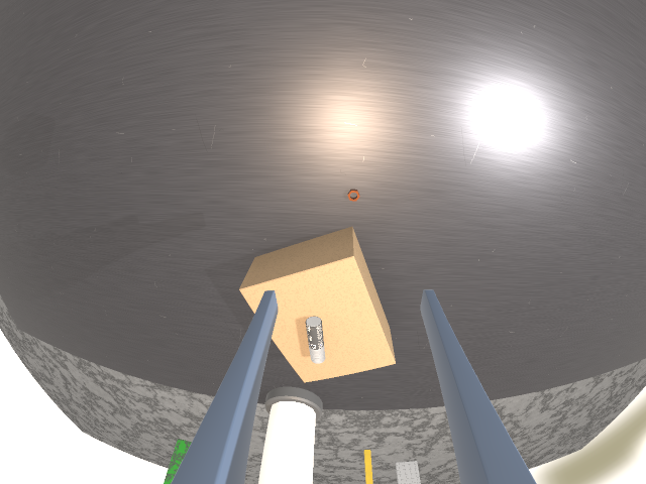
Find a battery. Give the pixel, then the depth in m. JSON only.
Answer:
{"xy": [315, 339], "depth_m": 0.249}

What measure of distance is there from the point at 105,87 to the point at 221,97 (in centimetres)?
14.6

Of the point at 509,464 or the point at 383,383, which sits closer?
the point at 509,464

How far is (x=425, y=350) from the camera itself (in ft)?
1.142

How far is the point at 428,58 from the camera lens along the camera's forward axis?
19.9cm

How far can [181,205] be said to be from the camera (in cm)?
27.7

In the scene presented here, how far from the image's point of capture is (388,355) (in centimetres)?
27.4

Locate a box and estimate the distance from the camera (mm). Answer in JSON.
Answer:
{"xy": [327, 295], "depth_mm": 243}

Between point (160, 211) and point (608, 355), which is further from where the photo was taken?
point (608, 355)

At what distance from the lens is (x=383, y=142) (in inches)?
9.33

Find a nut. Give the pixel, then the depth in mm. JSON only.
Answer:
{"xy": [353, 199], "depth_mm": 258}

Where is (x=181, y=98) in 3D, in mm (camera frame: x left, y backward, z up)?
(134, -228, 130)

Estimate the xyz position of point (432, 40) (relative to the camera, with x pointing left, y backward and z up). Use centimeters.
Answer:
(-8.5, -19.1, 16.8)

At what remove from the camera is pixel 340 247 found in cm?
24.5

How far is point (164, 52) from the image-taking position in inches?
8.18

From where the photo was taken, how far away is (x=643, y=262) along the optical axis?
26.2cm

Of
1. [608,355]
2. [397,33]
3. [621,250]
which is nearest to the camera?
[397,33]

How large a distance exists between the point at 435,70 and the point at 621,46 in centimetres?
24.6

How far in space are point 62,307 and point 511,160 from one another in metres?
0.702

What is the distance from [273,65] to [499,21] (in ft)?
0.662
